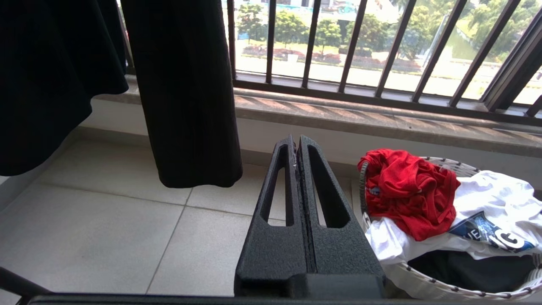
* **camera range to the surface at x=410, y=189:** 547mm
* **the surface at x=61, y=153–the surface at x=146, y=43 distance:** 1112mm
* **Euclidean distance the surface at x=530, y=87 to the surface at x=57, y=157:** 1753mm
